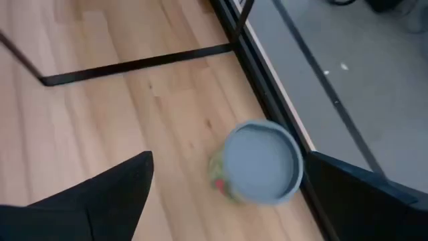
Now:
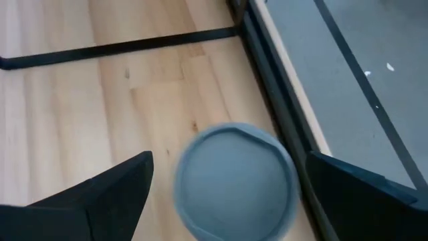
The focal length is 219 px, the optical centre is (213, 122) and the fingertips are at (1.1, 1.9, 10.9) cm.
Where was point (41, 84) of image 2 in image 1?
[79, 96]
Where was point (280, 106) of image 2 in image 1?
[272, 104]
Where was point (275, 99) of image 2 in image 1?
[268, 100]
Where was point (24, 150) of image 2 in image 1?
[75, 151]
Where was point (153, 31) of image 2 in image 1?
[165, 49]
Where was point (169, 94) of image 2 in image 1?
[186, 99]
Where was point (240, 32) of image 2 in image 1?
[234, 47]
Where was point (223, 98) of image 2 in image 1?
[227, 101]
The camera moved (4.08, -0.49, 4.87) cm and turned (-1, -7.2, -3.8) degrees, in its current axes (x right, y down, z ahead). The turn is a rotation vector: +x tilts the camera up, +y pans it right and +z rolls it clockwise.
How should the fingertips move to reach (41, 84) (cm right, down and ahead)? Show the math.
In image 1: (79, 96)
Lens distortion: small
Corrected for the turn = (79, 96) rotated by (1, 7.2, 3.8) degrees = (116, 86)
Disparity in x = 116 − 41 = 75 px
Pixels from centre = 116 − 213 = -97 px
Depth = (focal length × move right − pixels from centre × move ahead) ÷ disparity = (219 × 4.08 − (-97) × 4.87) ÷ 75 = (893.52 − (-472.39)) ÷ 75 = 1365.91 ÷ 75 = 18.2 cm
Right of the camera ≈ -14.5 cm
Down from the camera ≈ -3.2 cm
From the fingertips = (right, down, depth) − fingertips = (-14.5, -3.2, 18.2) − (1.1, 1.9, 10.9) = (-15.6, -5.1, 7.3) cm
Between the fingers? no
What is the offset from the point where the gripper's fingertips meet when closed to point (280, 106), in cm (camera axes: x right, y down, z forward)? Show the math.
In image 1: (272, 104)
Lens distortion: small
Corrected for the turn = (272, 104) rotated by (1, 7.2, 3.8) degrees = (304, 104)
Disparity in x = 304 − 280 = 24 px
Pixels from centre = 304 − 213 = 91 px
Depth = (focal length × move right − pixels from centre × move ahead) ÷ disparity = (219 × 4.08 − 91 × 4.87) ÷ 24 = (893.52 − 443.17) ÷ 24 = 450.35 ÷ 24 = 18.8 cm
Right of the camera = (x − centre x) × depth ÷ focal length = (280 − 213) × 18.8 ÷ 219 = 5.8 cm
Down from the camera = (y − centre y) × depth ÷ focal length = (106 − 122) × 18.8 ÷ 219 = -1.4 cm
From the fingertips = (right, down, depth) − fingertips = (5.8, -1.4, 18.8) − (1.1, 1.9, 10.9) = (4.7, -3.3, 7.9) cm
Between the fingers? no
